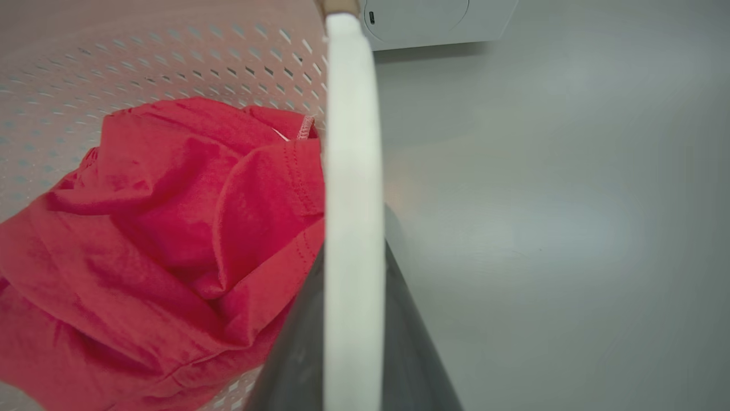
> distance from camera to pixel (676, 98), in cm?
Maybe 21.4 centimeters.
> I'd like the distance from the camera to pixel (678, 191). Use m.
Approximately 0.204 meters.
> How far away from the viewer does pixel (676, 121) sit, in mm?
Approximately 211 millimeters.
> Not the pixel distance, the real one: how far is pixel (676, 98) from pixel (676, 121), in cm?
~2.2 centimeters
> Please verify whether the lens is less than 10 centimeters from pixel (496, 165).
nope
